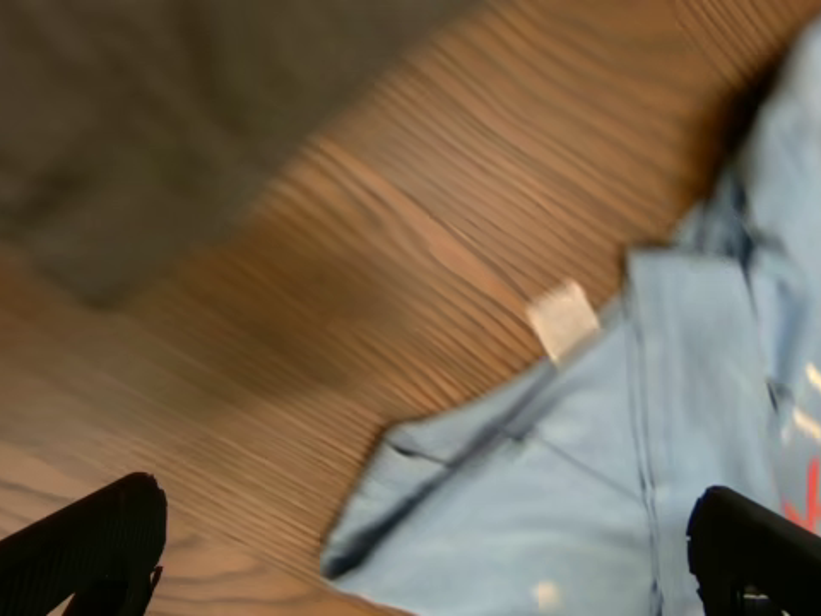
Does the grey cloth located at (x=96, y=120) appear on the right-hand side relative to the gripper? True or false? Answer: False.
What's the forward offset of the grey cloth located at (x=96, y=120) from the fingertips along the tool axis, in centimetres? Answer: 5.4 cm.
